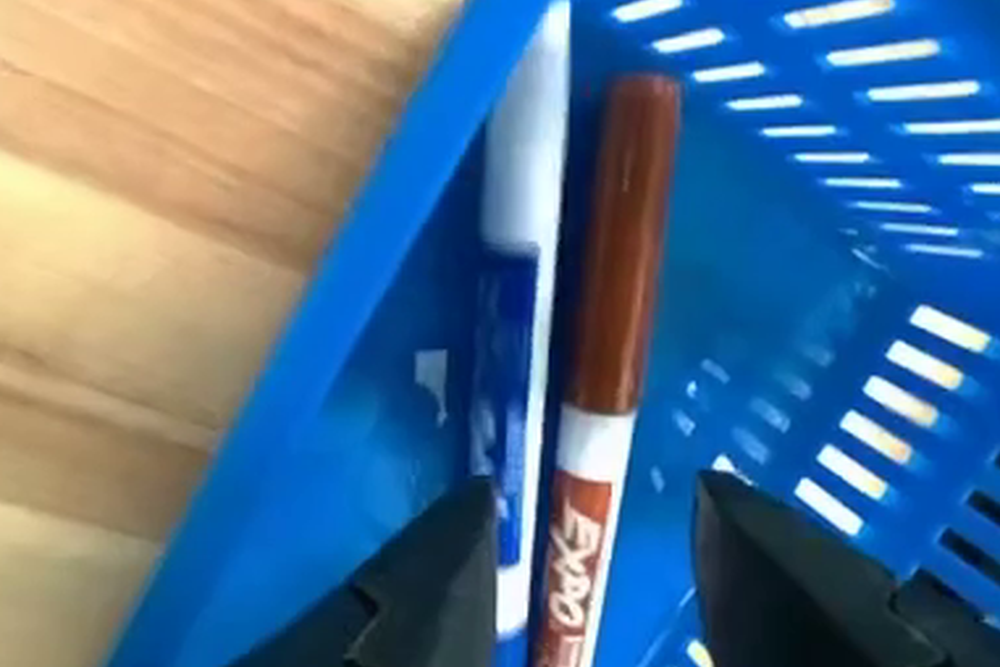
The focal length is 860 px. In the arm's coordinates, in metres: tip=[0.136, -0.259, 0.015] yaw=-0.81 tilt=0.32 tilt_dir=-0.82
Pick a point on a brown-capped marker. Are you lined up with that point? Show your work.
Brown-capped marker: at (591, 542)
Where the gripper would land: (569, 465)
Gap right in the picture: about 0.003 m
Gap up in the picture: about -0.013 m
Picture right, in the arm's axes = (cos(yaw), sin(yaw)) = (cos(-0.81), sin(-0.81)) = (0.689, -0.724)
Picture up, in the arm's axes = (-sin(yaw), cos(yaw)) = (0.724, 0.689)
Move = gap right * picture right + gap up * picture up = 0.003 * (0.689, -0.724) + (-0.013) * (0.724, 0.689) = (-0.007, -0.011) m
Goal = tip + move = (0.136, -0.259) + (-0.007, -0.011) = (0.129, -0.270) m
Distance to move = sqrt((-0.007)^2 + (-0.011)^2) = 0.013 m
Lined up (within 0.02 m)? 0.013 < 0.02, so yes
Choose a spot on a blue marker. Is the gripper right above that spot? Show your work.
Blue marker: at (513, 387)
Where the gripper would land: (569, 465)
Gap right in the picture: about -0.010 m
Gap up in the picture: about 0.013 m
Picture right, in the arm's axes = (cos(yaw), sin(yaw)) = (cos(-0.81), sin(-0.81)) = (0.689, -0.724)
Picture up, in the arm's axes = (-sin(yaw), cos(yaw)) = (0.724, 0.689)
Move = gap right * picture right + gap up * picture up = -0.010 * (0.689, -0.724) + 0.013 * (0.724, 0.689) = (0.003, 0.016) m
Goal = tip + move = (0.136, -0.259) + (0.003, 0.016) = (0.139, -0.243) m
Distance to move = sqrt(0.003^2 + 0.016^2) = 0.016 m
Lined up (within 0.02 m)? 0.016 < 0.02, so yes
